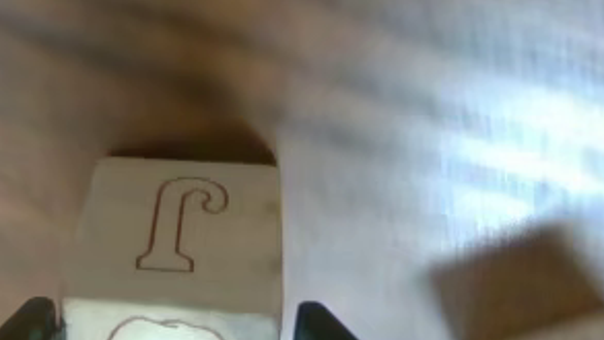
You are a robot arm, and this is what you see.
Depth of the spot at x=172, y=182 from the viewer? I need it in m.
0.106

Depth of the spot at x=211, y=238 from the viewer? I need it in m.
0.102

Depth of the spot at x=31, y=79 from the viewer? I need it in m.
0.099

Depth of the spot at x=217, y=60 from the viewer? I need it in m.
0.099

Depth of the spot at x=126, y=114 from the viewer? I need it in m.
0.104

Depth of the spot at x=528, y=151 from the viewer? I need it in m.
0.112

